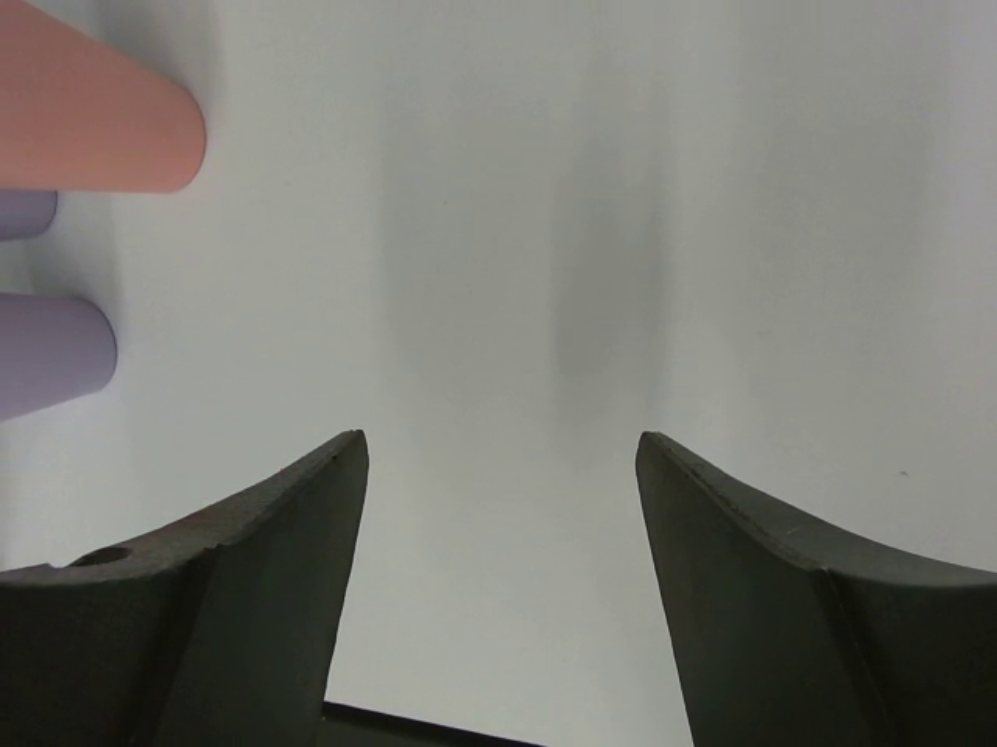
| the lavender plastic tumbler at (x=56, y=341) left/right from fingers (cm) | 24.4 left |
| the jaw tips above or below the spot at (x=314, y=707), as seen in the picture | above |
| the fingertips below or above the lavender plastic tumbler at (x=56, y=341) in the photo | below |
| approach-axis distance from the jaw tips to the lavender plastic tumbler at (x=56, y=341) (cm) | 14.1 |
